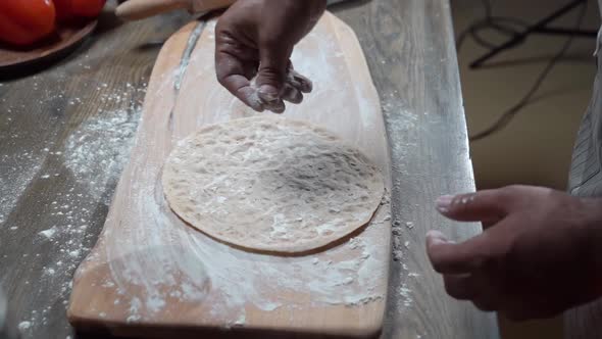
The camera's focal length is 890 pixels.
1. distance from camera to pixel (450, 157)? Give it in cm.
approx. 111.8cm
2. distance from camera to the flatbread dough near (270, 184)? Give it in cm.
approx. 103.2cm
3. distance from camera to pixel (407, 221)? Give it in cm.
approx. 103.3cm
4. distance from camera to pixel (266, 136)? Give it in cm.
approx. 110.7cm
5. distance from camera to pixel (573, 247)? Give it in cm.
approx. 76.9cm
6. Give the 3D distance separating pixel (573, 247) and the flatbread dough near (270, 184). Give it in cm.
approx. 38.1cm
